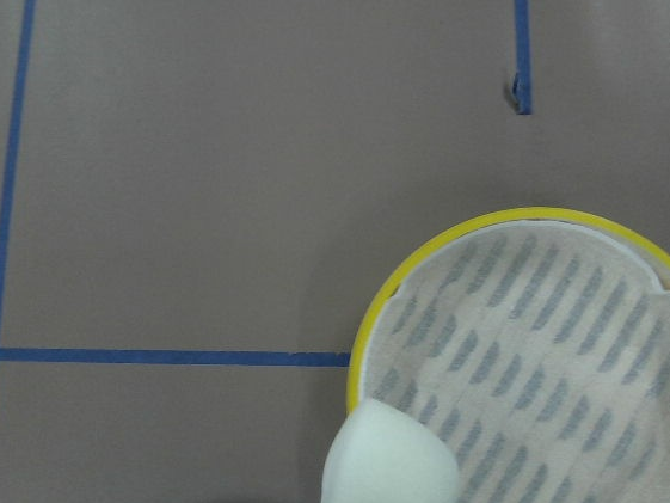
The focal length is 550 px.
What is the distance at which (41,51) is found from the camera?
0.46 metres

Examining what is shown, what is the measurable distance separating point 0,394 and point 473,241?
37.2 centimetres

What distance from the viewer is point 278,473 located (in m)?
0.39

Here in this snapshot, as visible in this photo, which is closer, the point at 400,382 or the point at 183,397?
the point at 400,382

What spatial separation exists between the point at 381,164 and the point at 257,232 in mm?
105

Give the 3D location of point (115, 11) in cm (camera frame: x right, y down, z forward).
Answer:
(-18.1, -19.7, 45.1)

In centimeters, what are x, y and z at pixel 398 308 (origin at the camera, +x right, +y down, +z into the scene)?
(4.2, 3.8, 36.7)

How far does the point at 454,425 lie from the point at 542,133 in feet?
0.70

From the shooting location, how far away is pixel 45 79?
452 millimetres

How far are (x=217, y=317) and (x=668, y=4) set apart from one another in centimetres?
39.9

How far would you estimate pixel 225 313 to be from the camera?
411 millimetres

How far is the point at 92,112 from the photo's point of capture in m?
0.44

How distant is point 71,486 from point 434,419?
0.27 meters

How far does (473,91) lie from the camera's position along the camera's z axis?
406 mm

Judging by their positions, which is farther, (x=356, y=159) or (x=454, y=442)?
(x=356, y=159)

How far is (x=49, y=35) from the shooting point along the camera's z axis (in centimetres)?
45.6

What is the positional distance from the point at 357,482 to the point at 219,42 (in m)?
0.36

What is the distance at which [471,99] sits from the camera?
40.6 centimetres

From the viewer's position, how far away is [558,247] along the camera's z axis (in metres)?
0.36

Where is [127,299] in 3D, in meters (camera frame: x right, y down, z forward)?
(-0.158, 0.036, 0.422)
